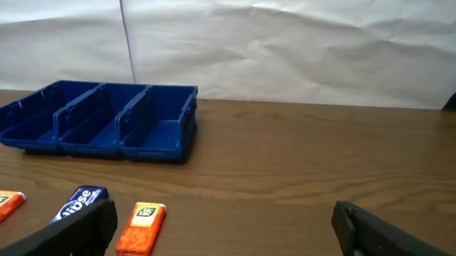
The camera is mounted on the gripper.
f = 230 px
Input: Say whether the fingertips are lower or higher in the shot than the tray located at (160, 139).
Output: The fingertips are lower in the shot.
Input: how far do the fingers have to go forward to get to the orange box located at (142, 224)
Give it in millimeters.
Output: Roughly 106 mm ahead of the tips.
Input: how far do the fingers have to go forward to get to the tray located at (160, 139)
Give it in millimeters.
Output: Roughly 309 mm ahead of the tips.
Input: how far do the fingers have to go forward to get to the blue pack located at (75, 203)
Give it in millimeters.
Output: Roughly 124 mm ahead of the tips.
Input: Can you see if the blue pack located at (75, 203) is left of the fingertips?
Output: Yes
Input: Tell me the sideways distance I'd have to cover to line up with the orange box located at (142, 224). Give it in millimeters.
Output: That's 97 mm to the left.
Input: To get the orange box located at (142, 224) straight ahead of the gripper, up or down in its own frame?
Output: It's down in the gripper's frame.
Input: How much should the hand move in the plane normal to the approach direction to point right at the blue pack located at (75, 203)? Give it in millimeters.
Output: Move the gripper 182 mm to the left and 132 mm down.
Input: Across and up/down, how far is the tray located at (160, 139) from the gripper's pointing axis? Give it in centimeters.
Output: Aligning the claw with the tray located at (160, 139) in gripper coordinates takes 13.2 cm to the left and 15.2 cm down.
